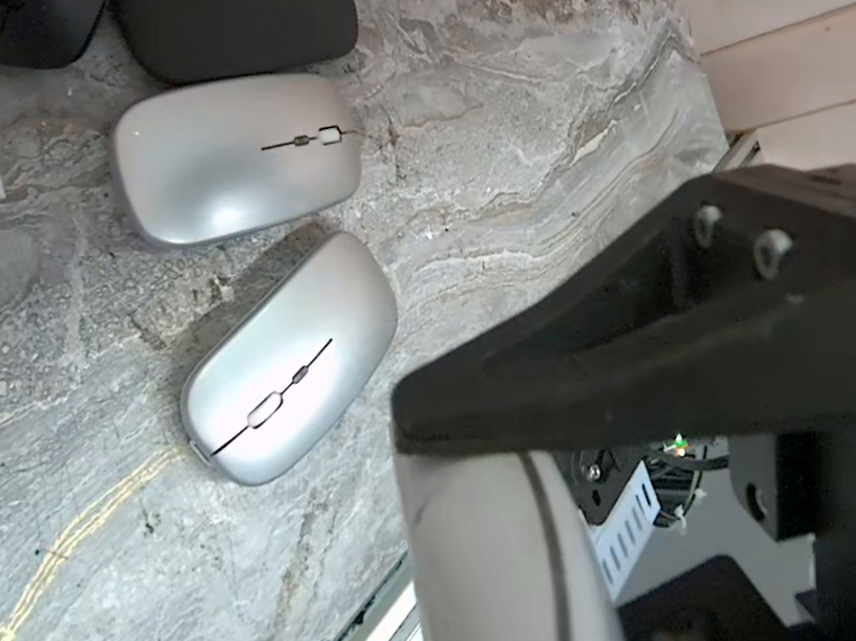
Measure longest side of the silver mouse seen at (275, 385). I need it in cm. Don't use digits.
ten centimetres

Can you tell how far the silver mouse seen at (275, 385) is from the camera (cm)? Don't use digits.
twenty-nine centimetres

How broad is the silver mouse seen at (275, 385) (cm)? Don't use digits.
five centimetres

